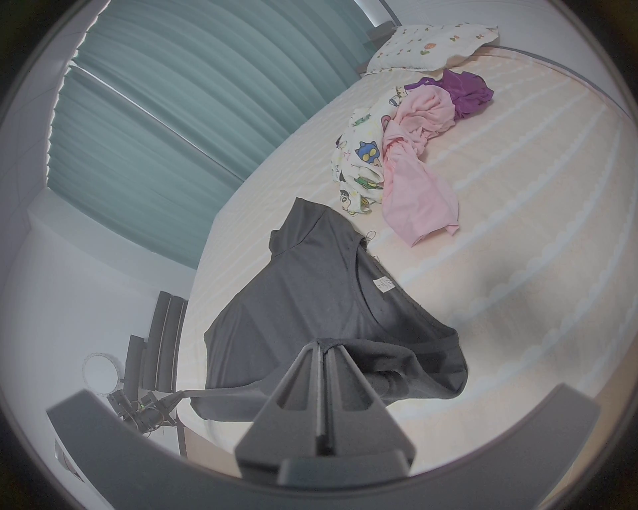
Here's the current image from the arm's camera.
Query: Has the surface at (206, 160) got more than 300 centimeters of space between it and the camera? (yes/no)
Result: no
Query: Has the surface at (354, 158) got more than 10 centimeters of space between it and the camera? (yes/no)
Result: yes
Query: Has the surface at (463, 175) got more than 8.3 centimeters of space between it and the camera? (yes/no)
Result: yes
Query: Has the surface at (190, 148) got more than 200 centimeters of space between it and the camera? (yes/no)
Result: no
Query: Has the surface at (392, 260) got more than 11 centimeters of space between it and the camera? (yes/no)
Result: yes
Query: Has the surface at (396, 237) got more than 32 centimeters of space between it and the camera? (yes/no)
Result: no
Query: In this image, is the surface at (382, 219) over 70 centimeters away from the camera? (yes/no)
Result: no
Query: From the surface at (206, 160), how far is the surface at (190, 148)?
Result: 17 centimeters
